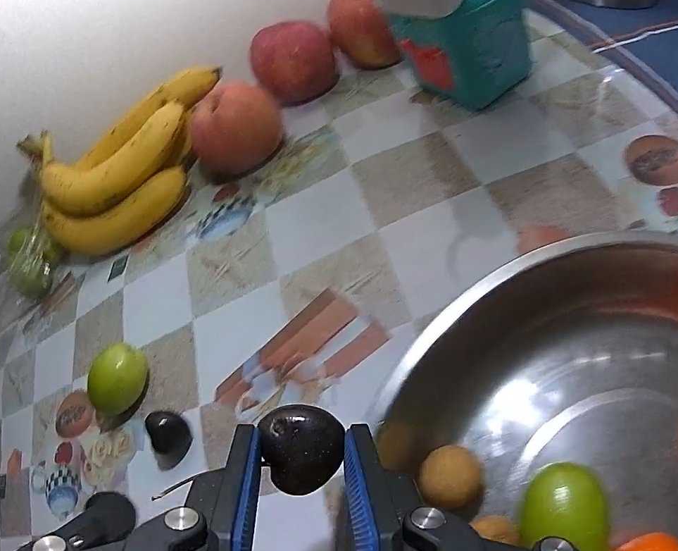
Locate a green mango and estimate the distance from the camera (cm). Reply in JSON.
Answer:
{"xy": [565, 510], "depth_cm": 11.6}

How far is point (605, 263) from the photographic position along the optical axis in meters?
0.16

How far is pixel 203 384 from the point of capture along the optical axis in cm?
24.6

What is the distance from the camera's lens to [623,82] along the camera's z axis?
23.7 cm

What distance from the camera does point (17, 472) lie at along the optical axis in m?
0.28

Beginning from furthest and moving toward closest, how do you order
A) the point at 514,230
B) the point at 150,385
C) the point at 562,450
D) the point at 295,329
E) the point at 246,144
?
1. the point at 246,144
2. the point at 150,385
3. the point at 295,329
4. the point at 514,230
5. the point at 562,450

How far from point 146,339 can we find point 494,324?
0.23 m

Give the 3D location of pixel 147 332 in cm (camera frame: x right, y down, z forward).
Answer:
(-13.7, 3.9, 28.6)

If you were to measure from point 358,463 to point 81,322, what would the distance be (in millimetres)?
324

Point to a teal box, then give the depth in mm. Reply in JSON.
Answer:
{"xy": [469, 33], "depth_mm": 220}

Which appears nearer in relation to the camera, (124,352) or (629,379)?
(629,379)

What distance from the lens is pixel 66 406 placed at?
0.29 metres

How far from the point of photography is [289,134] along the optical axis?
0.34m

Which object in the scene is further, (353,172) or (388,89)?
(388,89)

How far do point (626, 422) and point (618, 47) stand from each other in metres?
0.28

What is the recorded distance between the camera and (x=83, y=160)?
0.35 meters

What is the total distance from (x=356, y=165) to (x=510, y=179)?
0.10 meters

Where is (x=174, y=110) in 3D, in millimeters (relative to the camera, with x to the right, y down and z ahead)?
(-130, -139, 317)

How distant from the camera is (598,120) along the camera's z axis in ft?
0.76
